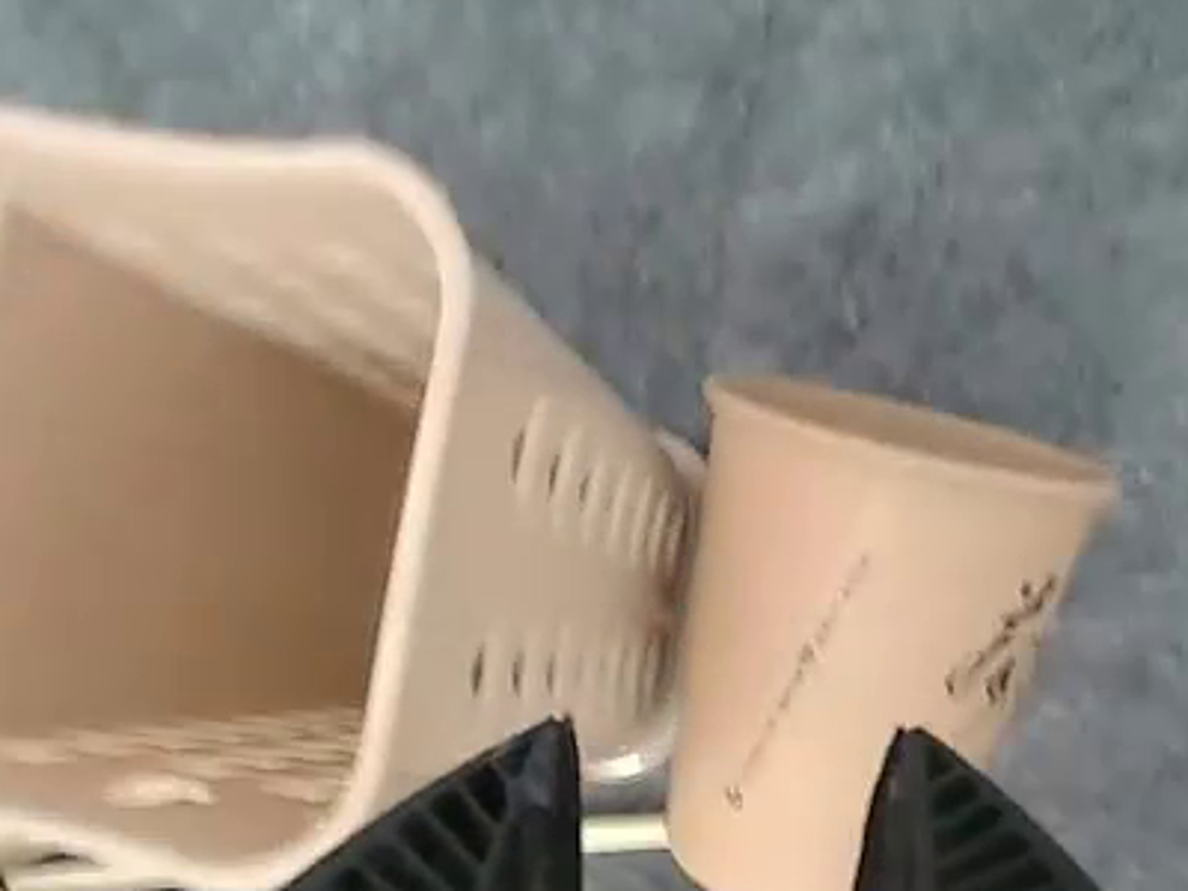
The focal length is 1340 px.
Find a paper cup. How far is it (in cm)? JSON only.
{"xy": [889, 542], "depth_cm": 21.5}
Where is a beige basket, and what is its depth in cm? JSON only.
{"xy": [194, 399], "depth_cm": 24.5}
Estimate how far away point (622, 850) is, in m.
0.30
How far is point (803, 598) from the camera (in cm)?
22.2
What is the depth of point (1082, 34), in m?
0.27
